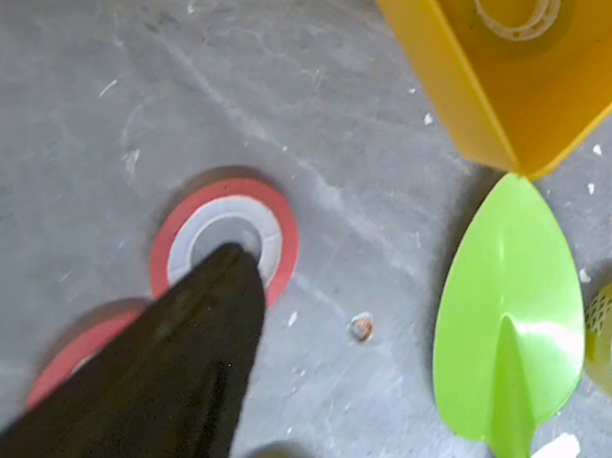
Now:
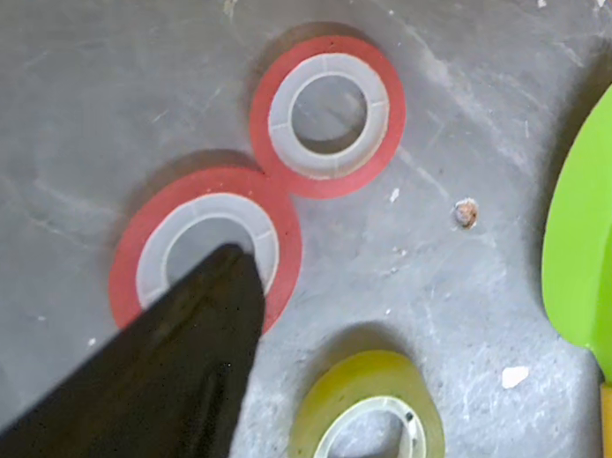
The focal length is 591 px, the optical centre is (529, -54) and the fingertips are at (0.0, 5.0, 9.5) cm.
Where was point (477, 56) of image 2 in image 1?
[368, 178]
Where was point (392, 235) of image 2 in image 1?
[291, 357]
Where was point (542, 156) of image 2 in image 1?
[434, 263]
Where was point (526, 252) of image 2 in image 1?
[420, 357]
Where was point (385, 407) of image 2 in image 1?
out of view
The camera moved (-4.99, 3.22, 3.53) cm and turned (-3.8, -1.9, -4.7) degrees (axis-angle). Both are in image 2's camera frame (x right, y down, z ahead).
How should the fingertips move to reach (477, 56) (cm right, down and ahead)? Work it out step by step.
Same point in image 1: (368, 178)
Lens distortion: small
Without the rotation = (368, 178) rotated by (3.8, 1.9, 4.7) degrees = (376, 119)
Disparity in x = 376 - 477 = -101 px
Pixels from centre = 376 - 529 = -153 px
Depth = (focal length × move right - pixels from centre × move ahead) / disparity = (591 × (-4.99) - (-153) × 3.53) / (-101) = (-2949.09 - (-540.09)) / (-101) = -2409 / (-101) = 23.9 cm
Right of the camera ≈ -2.1 cm
Down from the camera ≈ 4.2 cm
Offset = (right, down, depth) - fingertips = (-2.1, 4.2, 23.9) - (0.0, 5.0, 9.5) = (-2.1, -0.8, 14.4) cm
Between the fingers? no
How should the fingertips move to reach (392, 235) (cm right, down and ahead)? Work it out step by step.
Same point in image 1: (291, 357)
Lens distortion: small
Without the rotation = (291, 357) rotated by (3.8, 1.9, 4.7) degrees = (293, 278)
Disparity in x = 293 - 392 = -99 px
Pixels from centre = 293 - 529 = -236 px
Depth = (focal length × move right - pixels from centre × move ahead) / disparity = (591 × (-4.99) - (-236) × 3.53) / (-99) = (-2949.09 - (-833.08)) / (-99) = -2116.01 / (-99) = 21.4 cm
Right of the camera ≈ -5.0 cm
Down from the camera ≈ 9.8 cm
Offset = (right, down, depth) - fingertips = (-5.0, 9.8, 21.4) - (0.0, 5.0, 9.5) = (-5.0, 4.8, 11.9) cm
Between the fingers? no
